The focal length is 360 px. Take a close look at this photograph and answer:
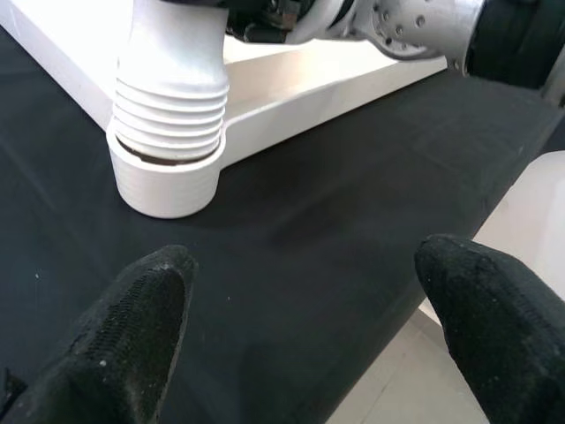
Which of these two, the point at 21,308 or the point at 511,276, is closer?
the point at 511,276

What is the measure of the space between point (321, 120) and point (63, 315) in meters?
0.25

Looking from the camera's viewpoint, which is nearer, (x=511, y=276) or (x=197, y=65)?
(x=511, y=276)

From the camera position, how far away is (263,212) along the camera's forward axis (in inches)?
9.87

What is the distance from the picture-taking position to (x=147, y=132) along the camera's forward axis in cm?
17.7

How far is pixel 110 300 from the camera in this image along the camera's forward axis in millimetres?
71

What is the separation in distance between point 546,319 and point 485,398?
0.02 metres

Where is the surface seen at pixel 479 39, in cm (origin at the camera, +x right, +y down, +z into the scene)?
(10.2, -9.1, 18.7)

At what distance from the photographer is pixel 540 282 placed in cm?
7.1

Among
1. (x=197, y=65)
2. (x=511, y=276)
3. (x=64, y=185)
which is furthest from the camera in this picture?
(x=64, y=185)

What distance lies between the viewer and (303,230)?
250 millimetres

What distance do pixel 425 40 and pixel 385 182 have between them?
0.13 meters

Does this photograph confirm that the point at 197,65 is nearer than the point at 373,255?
Yes

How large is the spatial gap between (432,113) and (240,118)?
27.6 centimetres

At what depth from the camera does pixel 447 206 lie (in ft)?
1.03

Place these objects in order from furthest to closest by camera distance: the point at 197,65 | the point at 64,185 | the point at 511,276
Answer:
the point at 64,185
the point at 197,65
the point at 511,276

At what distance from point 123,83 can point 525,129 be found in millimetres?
470

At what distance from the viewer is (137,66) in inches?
6.39

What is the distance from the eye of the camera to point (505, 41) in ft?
0.60

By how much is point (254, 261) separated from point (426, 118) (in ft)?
0.96

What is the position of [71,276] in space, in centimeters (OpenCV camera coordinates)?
(-11.0, 3.2, 18.7)

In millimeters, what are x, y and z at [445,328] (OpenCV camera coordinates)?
(38, 27, 86)

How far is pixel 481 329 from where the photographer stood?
7.3 cm
